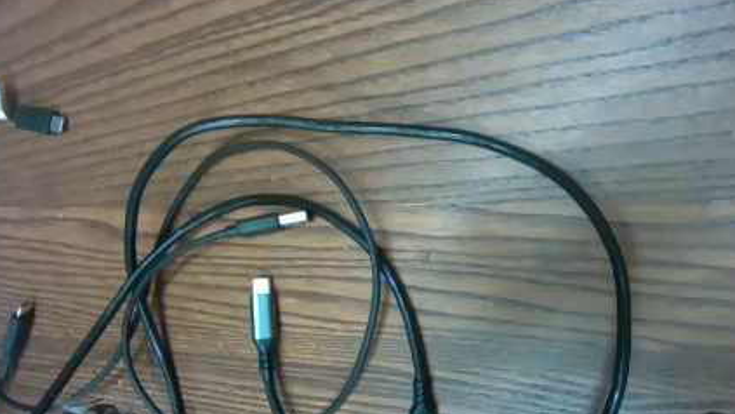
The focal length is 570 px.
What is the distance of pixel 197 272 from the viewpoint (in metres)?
0.28

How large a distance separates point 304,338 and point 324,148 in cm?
8.7

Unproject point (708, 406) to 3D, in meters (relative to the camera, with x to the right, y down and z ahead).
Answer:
(0.126, 0.074, 0.194)

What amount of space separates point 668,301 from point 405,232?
10.5 cm

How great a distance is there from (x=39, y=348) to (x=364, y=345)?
0.21 m

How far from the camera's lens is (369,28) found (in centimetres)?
23.7

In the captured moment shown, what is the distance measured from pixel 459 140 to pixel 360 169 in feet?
0.15

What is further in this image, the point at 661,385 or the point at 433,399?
the point at 433,399

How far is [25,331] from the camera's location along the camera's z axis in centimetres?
33.4

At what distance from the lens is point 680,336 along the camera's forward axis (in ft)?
0.64

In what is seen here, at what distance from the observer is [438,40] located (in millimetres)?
225

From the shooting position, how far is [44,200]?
0.32m

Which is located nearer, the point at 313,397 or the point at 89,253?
the point at 313,397

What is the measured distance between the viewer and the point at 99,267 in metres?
0.31

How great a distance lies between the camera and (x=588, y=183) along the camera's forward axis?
206 millimetres

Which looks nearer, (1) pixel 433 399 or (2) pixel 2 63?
(1) pixel 433 399

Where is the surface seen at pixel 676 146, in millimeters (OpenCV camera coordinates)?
(110, -21, 192)

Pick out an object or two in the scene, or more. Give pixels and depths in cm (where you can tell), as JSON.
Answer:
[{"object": "free plug", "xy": [261, 308], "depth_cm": 26.3}, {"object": "cables", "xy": [381, 298]}]
